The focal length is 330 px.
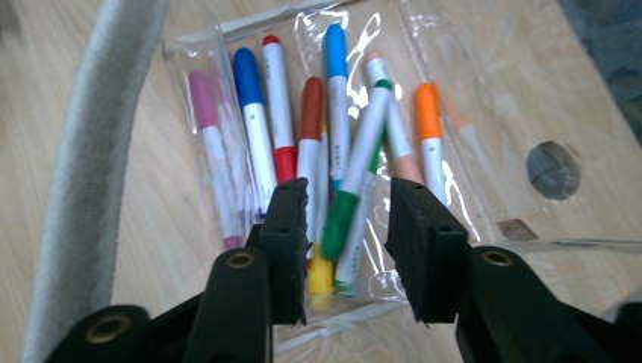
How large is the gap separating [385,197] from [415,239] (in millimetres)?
172

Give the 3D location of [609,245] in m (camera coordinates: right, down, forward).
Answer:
(0.237, 0.052, 0.267)

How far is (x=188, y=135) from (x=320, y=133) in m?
0.099

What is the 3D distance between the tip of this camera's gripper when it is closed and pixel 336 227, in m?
0.117

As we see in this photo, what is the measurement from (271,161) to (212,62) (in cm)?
9.5

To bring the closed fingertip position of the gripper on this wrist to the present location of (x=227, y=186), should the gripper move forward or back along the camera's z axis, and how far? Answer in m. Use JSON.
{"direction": "forward", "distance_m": 0.118}

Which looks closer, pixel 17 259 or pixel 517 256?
pixel 517 256

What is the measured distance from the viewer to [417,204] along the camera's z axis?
8.7cm

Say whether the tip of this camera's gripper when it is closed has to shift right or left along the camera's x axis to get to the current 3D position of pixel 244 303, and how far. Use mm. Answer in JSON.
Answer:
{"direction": "left", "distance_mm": 22}

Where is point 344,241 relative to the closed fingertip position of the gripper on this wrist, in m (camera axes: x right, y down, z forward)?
(0.008, 0.033, 0.118)

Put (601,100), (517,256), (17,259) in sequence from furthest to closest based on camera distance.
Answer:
(601,100)
(17,259)
(517,256)

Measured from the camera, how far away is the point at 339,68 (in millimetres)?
252

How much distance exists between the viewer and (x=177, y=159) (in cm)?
24.3

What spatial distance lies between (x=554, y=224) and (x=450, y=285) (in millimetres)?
248

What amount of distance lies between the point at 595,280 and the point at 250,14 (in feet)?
1.154

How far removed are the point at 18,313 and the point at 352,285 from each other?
22.3 cm

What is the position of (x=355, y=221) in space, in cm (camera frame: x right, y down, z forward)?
(2.5, 2.8, 23.6)

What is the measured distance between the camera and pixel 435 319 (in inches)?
3.15

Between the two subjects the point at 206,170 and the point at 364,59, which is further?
the point at 364,59

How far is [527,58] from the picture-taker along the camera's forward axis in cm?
28.7

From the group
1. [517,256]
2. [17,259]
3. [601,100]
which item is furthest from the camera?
[601,100]

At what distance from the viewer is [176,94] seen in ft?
0.823

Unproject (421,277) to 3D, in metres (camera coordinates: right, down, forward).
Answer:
(0.024, 0.023, 0.078)

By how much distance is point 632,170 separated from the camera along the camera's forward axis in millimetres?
280

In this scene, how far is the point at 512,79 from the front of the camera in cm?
28.2

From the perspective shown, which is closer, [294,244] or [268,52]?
[294,244]

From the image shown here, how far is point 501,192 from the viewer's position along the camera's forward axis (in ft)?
0.869
